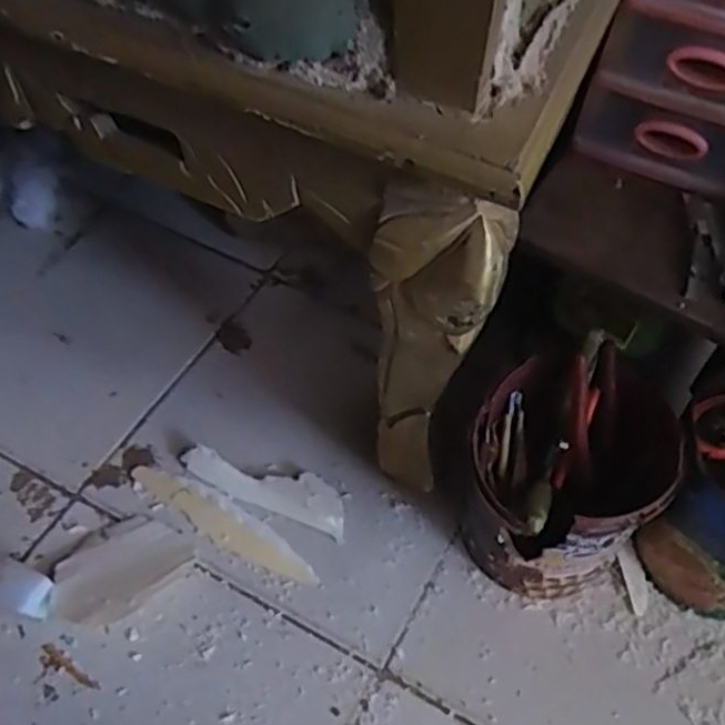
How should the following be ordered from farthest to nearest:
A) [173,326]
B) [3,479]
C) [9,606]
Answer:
[173,326] → [3,479] → [9,606]

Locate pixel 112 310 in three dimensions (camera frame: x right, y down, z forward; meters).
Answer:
(-0.245, -0.051, 0.780)

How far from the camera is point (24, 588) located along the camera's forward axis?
0.587 meters

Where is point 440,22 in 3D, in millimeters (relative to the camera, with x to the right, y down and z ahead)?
(36, -155, 365)

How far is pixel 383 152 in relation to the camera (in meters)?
0.394

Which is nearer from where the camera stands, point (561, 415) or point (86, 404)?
point (561, 415)

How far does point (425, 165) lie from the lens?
38.5cm

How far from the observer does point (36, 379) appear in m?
0.732

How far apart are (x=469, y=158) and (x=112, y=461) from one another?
17.54 inches

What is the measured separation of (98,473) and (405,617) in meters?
0.287

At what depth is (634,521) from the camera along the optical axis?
0.530 m

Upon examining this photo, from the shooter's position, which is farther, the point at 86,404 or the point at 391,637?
the point at 86,404

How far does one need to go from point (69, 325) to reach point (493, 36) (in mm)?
537

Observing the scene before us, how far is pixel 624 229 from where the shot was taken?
541mm

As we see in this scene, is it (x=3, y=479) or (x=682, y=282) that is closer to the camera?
(x=682, y=282)

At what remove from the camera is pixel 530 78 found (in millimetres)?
405

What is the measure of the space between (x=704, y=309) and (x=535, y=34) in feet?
0.692

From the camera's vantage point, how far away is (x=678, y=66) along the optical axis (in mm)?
513

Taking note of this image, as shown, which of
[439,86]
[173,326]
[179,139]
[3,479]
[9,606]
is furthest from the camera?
[173,326]

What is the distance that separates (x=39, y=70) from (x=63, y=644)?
40.4 centimetres

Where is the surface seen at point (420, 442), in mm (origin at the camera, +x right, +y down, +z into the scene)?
(46, 64, 626)

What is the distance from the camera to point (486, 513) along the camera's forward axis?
0.631m

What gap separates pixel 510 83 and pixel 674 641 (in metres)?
0.453
